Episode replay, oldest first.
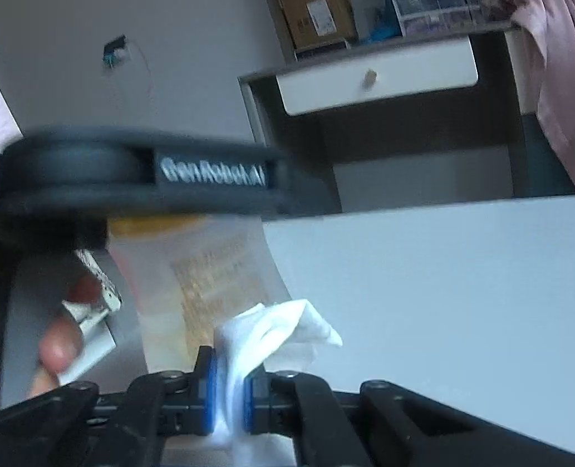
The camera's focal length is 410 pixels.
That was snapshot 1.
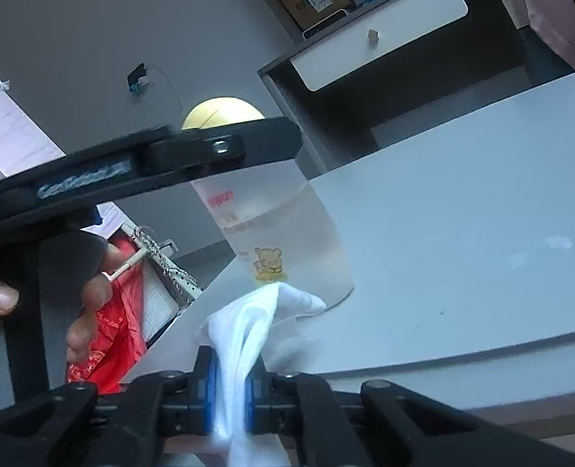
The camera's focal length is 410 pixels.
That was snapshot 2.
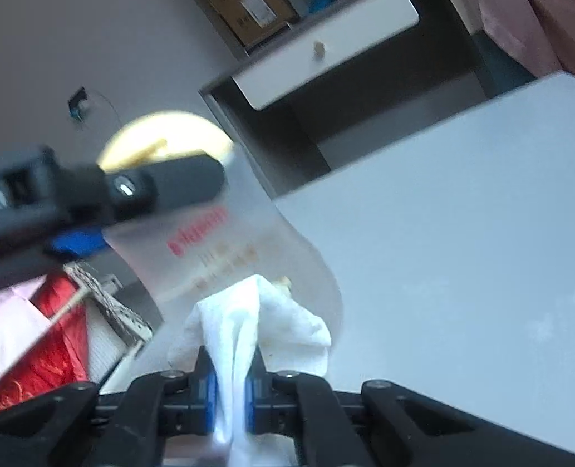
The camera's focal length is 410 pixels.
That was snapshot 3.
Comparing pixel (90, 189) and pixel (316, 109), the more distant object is pixel (316, 109).
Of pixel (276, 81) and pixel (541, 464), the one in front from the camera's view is pixel (541, 464).
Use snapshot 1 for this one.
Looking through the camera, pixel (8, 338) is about 0.11 m away.
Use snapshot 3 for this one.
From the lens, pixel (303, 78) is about 1.19 m away.
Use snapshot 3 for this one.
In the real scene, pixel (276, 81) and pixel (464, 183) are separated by 1.04 m, point to point.
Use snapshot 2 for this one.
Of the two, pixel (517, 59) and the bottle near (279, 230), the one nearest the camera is the bottle near (279, 230).
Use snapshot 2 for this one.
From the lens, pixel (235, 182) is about 0.21 m away.
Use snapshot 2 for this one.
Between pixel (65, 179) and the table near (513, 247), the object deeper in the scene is the table near (513, 247).
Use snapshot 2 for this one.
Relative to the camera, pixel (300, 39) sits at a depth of 1.62 m.
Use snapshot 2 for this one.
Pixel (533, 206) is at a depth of 0.21 m.
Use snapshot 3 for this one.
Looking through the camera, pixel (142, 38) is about 1.76 m away.
